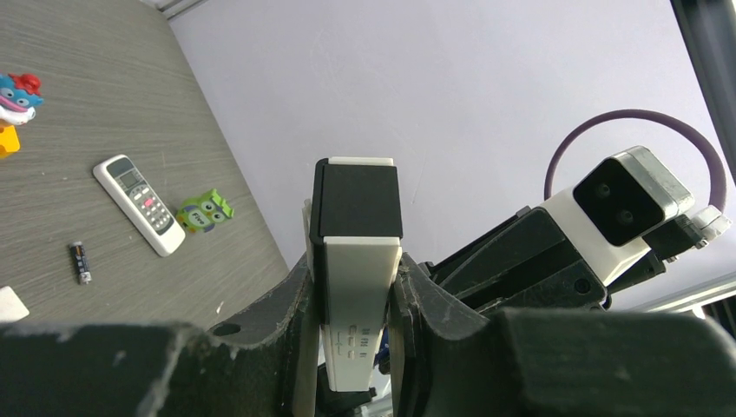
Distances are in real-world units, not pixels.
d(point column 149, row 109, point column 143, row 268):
0.280 m
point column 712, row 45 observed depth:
0.736 m
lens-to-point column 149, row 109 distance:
0.588 m
